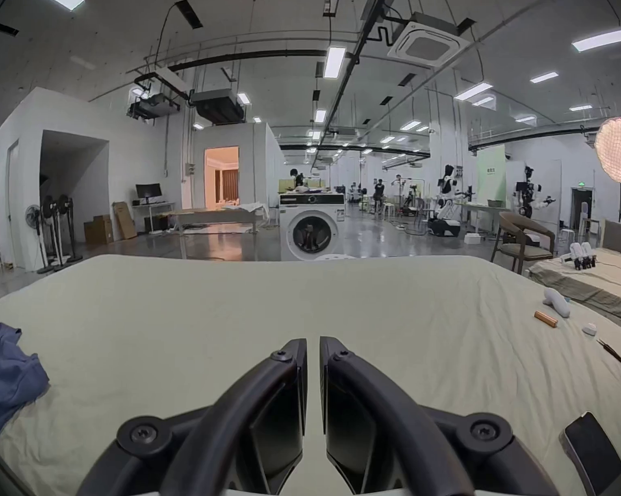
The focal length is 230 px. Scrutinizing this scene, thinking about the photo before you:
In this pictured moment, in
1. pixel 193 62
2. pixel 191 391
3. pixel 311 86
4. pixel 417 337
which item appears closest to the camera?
pixel 191 391

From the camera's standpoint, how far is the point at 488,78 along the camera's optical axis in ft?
15.100

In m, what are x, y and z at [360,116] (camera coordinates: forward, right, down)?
(8.133, 1.992, -5.284)

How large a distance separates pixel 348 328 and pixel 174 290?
51.8cm

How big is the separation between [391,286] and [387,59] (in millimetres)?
7824

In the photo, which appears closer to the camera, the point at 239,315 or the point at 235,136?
the point at 239,315

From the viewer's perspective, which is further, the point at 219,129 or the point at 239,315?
the point at 219,129

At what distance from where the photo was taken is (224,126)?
6.172 m

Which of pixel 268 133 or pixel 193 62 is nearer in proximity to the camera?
pixel 193 62

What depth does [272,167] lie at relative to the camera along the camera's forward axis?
23.321 ft

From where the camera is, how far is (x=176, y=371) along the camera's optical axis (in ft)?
1.015

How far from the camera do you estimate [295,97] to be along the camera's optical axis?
779.2cm

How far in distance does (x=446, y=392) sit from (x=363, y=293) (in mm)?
380

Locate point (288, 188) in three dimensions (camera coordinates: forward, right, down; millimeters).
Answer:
(7426, -725, -1974)

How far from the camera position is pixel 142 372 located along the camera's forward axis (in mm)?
288

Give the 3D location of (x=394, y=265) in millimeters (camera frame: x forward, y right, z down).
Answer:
(864, 330, 71)

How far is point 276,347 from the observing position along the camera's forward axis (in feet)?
1.306

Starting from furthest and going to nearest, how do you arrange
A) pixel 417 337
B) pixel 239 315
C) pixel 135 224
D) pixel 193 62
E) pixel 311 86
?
pixel 311 86, pixel 135 224, pixel 193 62, pixel 239 315, pixel 417 337

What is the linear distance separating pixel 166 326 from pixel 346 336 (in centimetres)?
38.9

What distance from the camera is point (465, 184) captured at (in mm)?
6029

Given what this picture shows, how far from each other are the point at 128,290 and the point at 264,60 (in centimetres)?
789.7

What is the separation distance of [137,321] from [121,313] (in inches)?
3.23

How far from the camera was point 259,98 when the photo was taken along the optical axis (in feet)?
25.454
